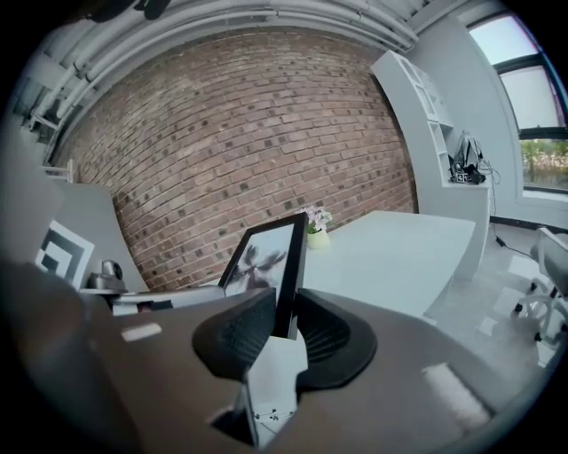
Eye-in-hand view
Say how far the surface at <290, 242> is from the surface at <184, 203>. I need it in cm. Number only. 69
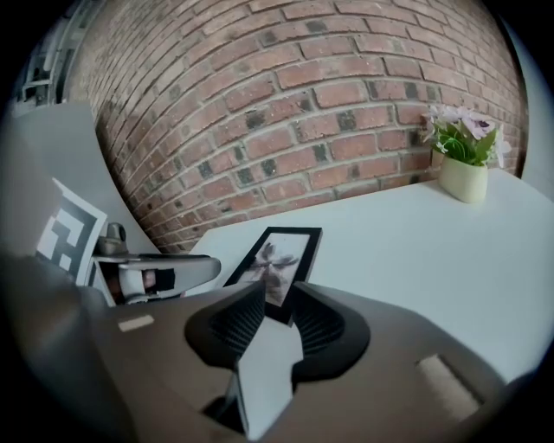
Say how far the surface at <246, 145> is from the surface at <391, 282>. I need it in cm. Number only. 35
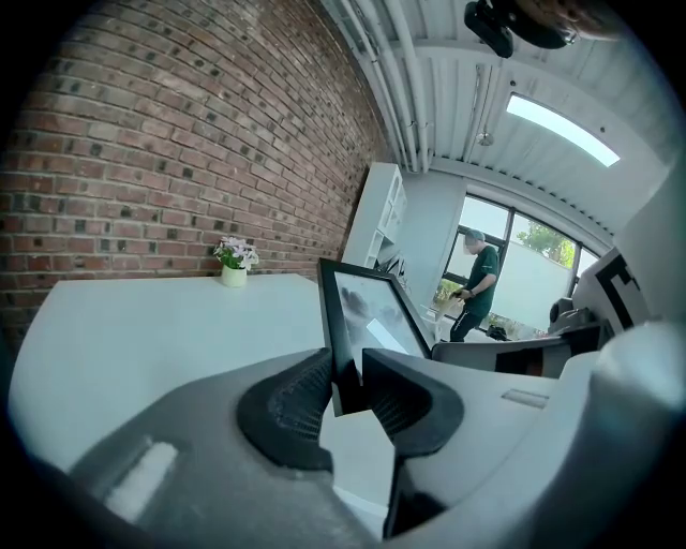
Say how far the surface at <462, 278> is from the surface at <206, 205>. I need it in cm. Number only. 310
